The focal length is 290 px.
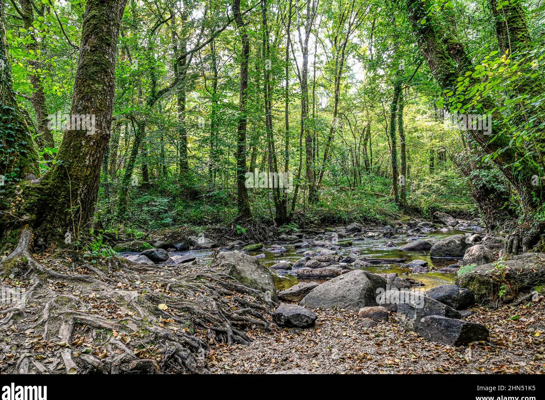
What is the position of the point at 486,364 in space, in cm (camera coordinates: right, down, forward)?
(233, 179, 315)

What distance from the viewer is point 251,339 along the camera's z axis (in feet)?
13.0

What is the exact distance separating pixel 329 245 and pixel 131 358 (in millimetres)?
10787

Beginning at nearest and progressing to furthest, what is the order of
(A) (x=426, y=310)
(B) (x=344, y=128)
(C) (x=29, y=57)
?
1. (A) (x=426, y=310)
2. (C) (x=29, y=57)
3. (B) (x=344, y=128)

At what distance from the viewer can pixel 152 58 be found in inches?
503

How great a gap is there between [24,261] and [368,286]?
217 inches

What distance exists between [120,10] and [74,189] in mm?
3156

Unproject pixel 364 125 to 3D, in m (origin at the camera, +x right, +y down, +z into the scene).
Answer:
(10.11, -8.21, 31.80)

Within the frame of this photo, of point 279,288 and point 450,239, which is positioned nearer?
point 279,288

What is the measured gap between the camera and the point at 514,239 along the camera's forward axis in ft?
20.0

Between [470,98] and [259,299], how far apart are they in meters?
6.16

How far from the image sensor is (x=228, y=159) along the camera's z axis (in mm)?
14623

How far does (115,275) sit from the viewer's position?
170 inches

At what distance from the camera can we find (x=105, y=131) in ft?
15.1

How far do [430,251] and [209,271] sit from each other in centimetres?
861

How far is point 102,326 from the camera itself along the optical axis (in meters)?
2.98

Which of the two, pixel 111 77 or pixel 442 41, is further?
pixel 442 41

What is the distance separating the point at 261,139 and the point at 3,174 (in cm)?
1178

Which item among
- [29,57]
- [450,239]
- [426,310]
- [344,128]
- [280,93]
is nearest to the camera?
[426,310]

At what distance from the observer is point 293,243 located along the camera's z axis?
1358cm

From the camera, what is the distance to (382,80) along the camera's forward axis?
63.4 ft

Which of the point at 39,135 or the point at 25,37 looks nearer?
the point at 39,135

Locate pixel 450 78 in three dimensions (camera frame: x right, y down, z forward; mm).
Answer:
(4112, -2806, 6721)
